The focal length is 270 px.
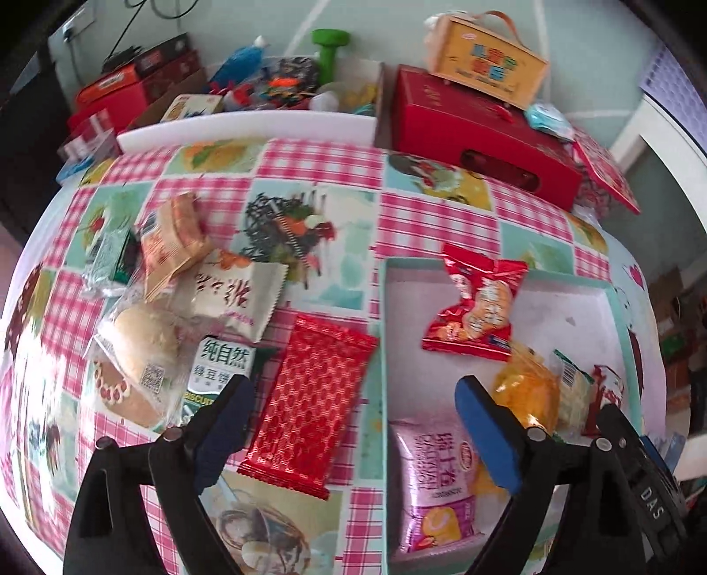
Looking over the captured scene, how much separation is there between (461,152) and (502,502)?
408mm

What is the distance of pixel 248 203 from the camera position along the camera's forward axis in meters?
0.23

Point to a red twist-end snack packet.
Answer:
(477, 305)

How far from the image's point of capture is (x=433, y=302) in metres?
0.21

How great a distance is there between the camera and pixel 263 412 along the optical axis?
16.1 cm

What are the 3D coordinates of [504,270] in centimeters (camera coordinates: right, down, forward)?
(10.9, -2.4, 17.2)

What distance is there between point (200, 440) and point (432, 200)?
256 mm

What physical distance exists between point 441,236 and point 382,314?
0.11 m

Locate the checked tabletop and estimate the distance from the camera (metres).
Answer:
(309,164), 0.242 metres

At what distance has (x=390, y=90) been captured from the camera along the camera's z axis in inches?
16.72

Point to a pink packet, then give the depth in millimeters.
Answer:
(433, 478), 127 millimeters

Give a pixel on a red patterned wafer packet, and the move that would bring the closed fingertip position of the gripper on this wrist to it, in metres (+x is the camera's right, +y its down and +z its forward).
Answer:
(309, 398), offset (-0.027, 0.025, 0.035)

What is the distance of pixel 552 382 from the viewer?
137 mm

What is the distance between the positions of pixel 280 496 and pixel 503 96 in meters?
0.63

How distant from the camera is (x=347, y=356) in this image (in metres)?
0.18

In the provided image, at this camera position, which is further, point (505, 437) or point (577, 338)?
point (577, 338)

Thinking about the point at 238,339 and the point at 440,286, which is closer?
the point at 238,339

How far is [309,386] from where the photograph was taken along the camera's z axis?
0.17 metres

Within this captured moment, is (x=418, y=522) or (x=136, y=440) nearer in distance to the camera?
(x=418, y=522)

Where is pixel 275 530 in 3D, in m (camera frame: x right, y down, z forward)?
(-0.052, 0.154, 0.132)

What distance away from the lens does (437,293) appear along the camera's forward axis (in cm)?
21.2
